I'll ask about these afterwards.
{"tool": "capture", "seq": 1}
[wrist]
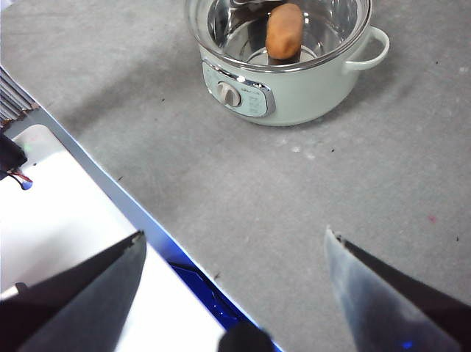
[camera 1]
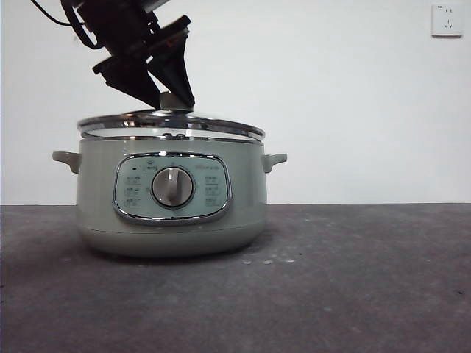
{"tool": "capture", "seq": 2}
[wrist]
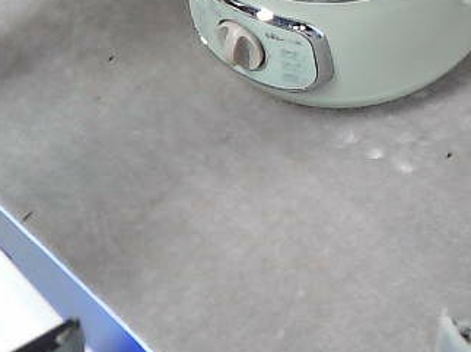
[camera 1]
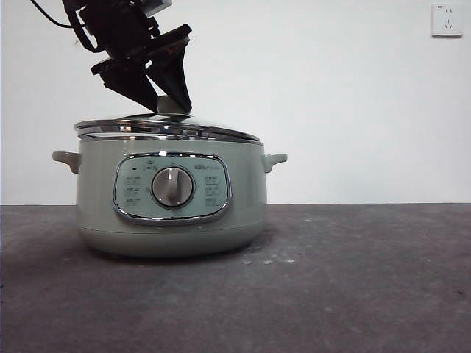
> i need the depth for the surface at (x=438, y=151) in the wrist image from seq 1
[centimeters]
The surface at (x=438, y=151) in the wrist image from seq 1 sits about 47.2 centimeters away.
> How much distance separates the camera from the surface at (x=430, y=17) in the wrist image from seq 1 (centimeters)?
57.9 centimeters or so.
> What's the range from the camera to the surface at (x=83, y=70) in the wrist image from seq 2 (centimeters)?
The depth is 58.4 centimeters.
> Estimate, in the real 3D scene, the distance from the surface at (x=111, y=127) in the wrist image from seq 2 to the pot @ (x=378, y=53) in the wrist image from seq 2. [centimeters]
roughly 23.0 centimeters
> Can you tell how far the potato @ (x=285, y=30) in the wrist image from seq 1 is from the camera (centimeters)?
Estimated at 47.3 centimeters.
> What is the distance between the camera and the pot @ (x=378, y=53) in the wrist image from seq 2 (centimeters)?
Its depth is about 44.1 centimeters.
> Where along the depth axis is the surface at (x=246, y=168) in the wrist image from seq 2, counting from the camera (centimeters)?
Looks like 51.1 centimeters.
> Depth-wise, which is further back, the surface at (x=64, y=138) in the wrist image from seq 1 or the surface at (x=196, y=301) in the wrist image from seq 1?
the surface at (x=64, y=138) in the wrist image from seq 1
